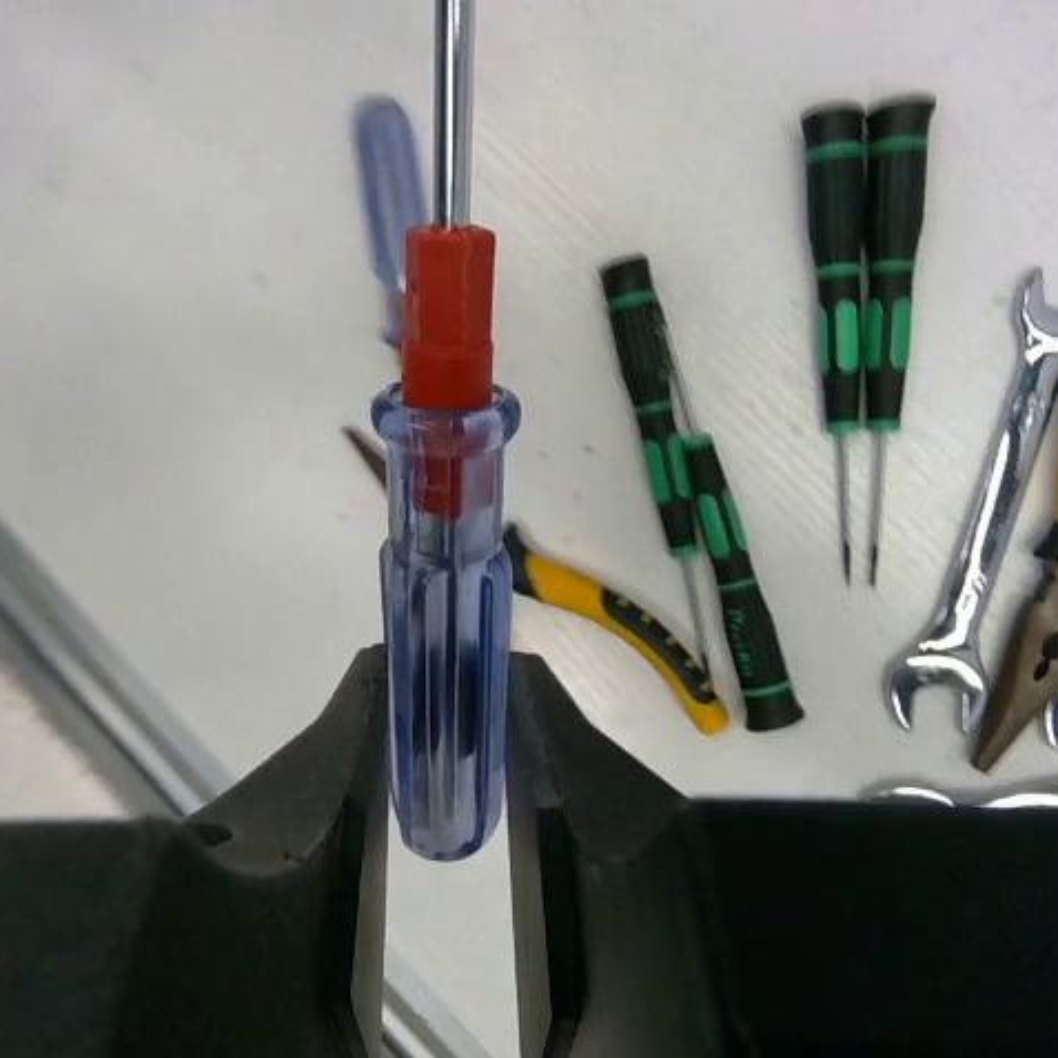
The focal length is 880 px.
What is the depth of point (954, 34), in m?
0.260
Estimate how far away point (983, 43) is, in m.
0.259
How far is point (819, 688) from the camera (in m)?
0.286
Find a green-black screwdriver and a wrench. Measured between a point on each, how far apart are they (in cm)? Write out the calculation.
Green-black screwdriver: at (686, 471), depth: about 28.1 cm
Wrench: at (943, 655), depth: about 27.5 cm
Offset in the image plane: about 10.0 cm
Depth offset = 28.1 - 27.5 = 0.6 cm
Total distance = sqrt(offset in the image plane^2 + depth offset^2) = sqrt(10.0^2 + 0.6^2) = 10.0 cm
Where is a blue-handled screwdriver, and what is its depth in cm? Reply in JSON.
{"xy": [444, 422], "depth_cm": 10.7}
